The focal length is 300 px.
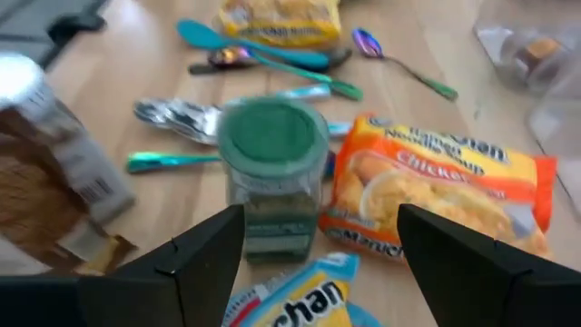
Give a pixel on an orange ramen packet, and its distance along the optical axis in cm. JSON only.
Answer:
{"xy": [445, 191], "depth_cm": 16.6}

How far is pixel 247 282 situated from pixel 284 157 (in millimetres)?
104

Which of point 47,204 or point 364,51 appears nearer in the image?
point 47,204

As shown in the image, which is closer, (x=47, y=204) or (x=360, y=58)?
(x=47, y=204)

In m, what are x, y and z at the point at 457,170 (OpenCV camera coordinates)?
(0.103, 0.004, 0.181)

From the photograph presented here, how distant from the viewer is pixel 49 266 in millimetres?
150

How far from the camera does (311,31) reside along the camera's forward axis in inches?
12.56

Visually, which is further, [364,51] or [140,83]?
[364,51]

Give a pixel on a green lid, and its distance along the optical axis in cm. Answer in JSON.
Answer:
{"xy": [272, 173], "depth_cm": 10.7}

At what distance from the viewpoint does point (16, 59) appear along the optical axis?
0.14 m

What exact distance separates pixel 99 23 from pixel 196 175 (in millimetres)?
266

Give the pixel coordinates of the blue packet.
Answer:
(300, 300)

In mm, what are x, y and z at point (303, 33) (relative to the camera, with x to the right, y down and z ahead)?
(12, -144, 321)

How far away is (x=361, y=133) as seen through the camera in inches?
7.92

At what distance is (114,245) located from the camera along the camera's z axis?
0.594ft

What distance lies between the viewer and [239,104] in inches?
4.91

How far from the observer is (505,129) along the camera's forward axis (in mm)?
271

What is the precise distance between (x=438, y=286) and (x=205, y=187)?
0.577ft

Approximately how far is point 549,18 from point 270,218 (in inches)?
13.27

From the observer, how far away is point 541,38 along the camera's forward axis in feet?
0.94
